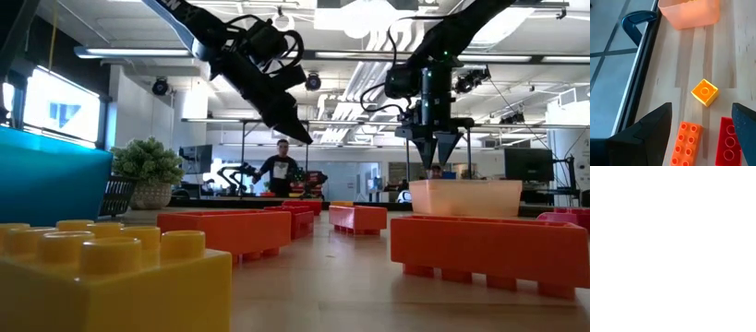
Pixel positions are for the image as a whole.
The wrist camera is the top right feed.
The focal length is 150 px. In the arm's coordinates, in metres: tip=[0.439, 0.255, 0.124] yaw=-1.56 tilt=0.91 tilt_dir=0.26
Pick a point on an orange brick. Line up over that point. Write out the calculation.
Orange brick: at (686, 144)
Going straight down, the gripper lands at: (724, 137)
Error right in the picture ≈ -0.055 m
Error up in the picture ≈ -0.006 m
Picture right, in the arm's axes = (cos(yaw), sin(yaw)) = (cos(-1.56), sin(-1.56)) = (0.011, -1.000)
Picture up, in the arm's axes = (-sin(yaw), cos(yaw)) = (1.000, 0.011)
Move = error right · picture right + error up · picture up = -0.055 · (0.011, -1.000) + (-0.006) · (1.000, 0.011) = (-0.007, 0.055) m
New position = tip + move = (0.439, 0.255) + (-0.007, 0.055) = (0.432, 0.310) m
Distance to move = √((-0.007)² + 0.055²) = 0.055 m
Lined up before the move (within 0.02 m)? 0.055 ≥ 0.02, so no
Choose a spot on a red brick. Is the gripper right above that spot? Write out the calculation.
Red brick: at (728, 144)
Going straight down, the gripper lands at: (724, 137)
Error right in the picture ≈ 0.004 m
Error up in the picture ≈ -0.009 m
Picture right, in the arm's axes = (cos(yaw), sin(yaw)) = (cos(-1.56), sin(-1.56)) = (0.011, -1.000)
Picture up, in the arm's axes = (-sin(yaw), cos(yaw)) = (1.000, 0.011)
Move = error right · picture right + error up · picture up = 0.004 · (0.011, -1.000) + (-0.009) · (1.000, 0.011) = (-0.009, -0.004) m
New position = tip + move = (0.439, 0.255) + (-0.009, -0.004) = (0.430, 0.251) m
Distance to move = √((-0.009)² + (-0.004)²) = 0.010 m
Lined up (within 0.02 m)? 0.010 < 0.02, so yes
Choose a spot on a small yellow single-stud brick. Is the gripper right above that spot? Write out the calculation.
Small yellow single-stud brick: at (704, 91)
Going straight down, the gripper lands at: (724, 137)
Error right in the picture ≈ -0.024 m
Error up in the picture ≈ 0.071 m
Picture right, in the arm's axes = (cos(yaw), sin(yaw)) = (cos(-1.56), sin(-1.56)) = (0.011, -1.000)
Picture up, in the arm's axes = (-sin(yaw), cos(yaw)) = (1.000, 0.011)
Move = error right · picture right + error up · picture up = -0.024 · (0.011, -1.000) + 0.071 · (1.000, 0.011) = (0.071, 0.025) m
New position = tip + move = (0.439, 0.255) + (0.071, 0.025) = (0.510, 0.280) m
Distance to move = √(0.071² + 0.025²) = 0.075 m
Lined up (within 0.02 m)? 0.075 ≥ 0.02, so no
